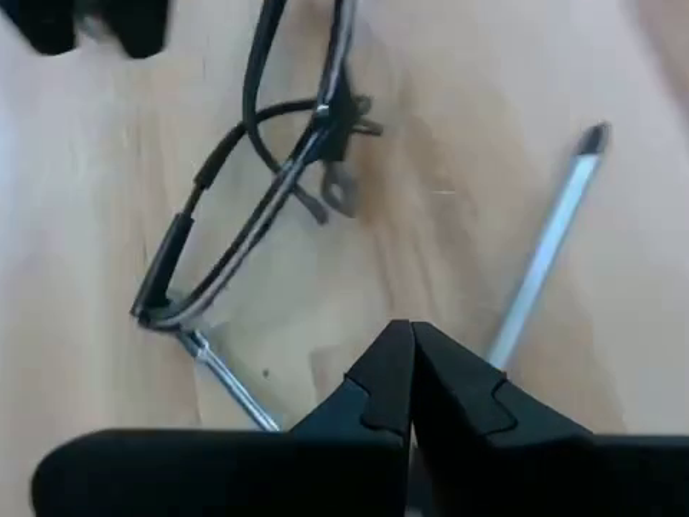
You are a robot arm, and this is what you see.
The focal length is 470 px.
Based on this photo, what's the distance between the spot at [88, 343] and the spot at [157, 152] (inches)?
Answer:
Around 3 inches
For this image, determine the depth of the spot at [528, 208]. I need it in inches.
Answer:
Around 6 inches
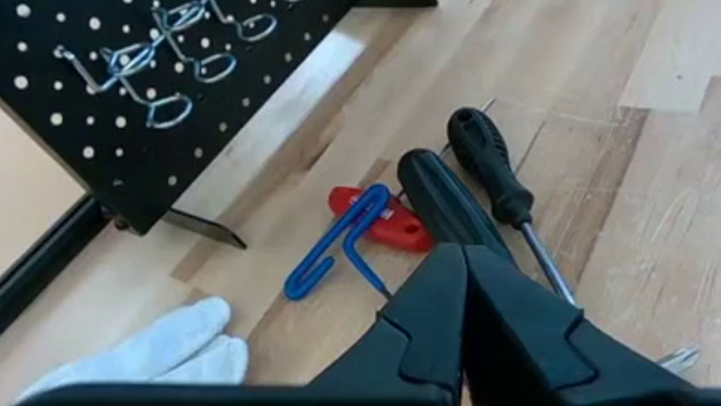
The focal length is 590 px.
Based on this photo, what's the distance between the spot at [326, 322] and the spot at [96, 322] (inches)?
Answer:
Around 6 inches
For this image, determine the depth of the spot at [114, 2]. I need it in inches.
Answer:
Around 14 inches
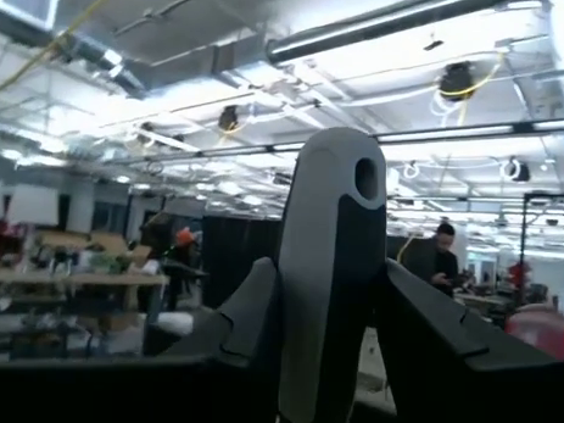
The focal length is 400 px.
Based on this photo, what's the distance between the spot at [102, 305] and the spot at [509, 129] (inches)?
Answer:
Around 132 inches
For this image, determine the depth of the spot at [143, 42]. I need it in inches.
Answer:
Around 142 inches
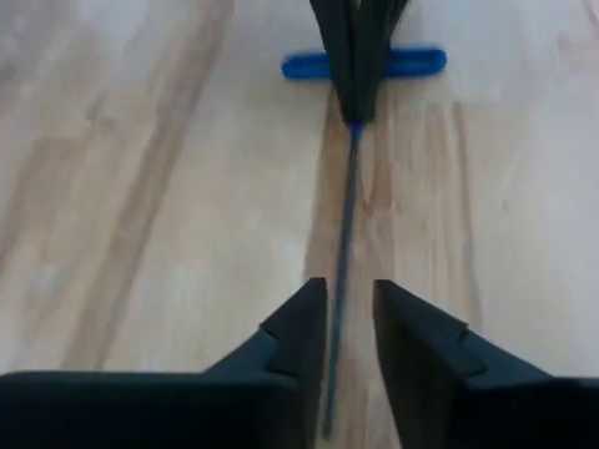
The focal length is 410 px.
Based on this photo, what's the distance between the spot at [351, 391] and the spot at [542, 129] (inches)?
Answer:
Around 5 inches
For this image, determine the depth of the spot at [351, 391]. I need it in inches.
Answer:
Around 5 inches
